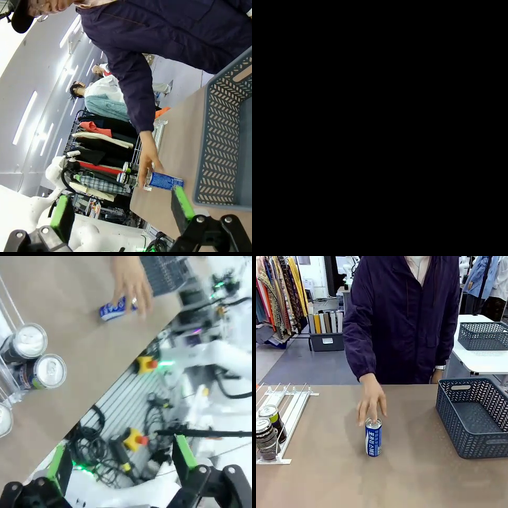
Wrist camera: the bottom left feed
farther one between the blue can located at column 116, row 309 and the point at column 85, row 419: the point at column 85, row 419
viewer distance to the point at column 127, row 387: 856 mm
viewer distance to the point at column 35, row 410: 402 mm
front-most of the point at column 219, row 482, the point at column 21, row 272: the point at column 219, row 482
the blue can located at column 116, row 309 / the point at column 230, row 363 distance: 592 mm
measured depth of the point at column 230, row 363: 785 mm
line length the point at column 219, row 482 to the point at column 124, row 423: 749 mm
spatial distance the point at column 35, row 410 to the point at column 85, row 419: 292 mm
